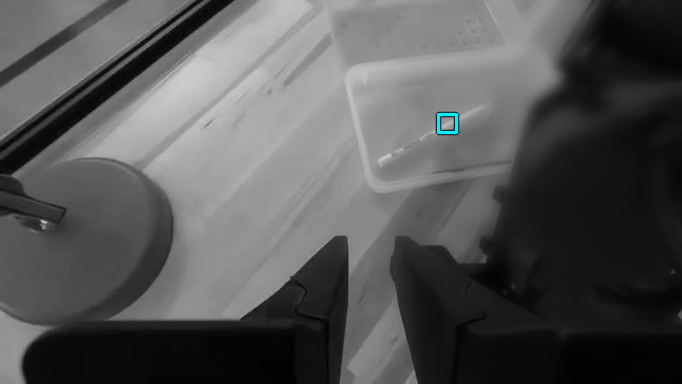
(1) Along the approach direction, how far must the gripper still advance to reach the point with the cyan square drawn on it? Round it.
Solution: Approx. 10 inches.
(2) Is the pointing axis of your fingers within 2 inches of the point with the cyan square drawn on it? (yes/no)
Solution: No.
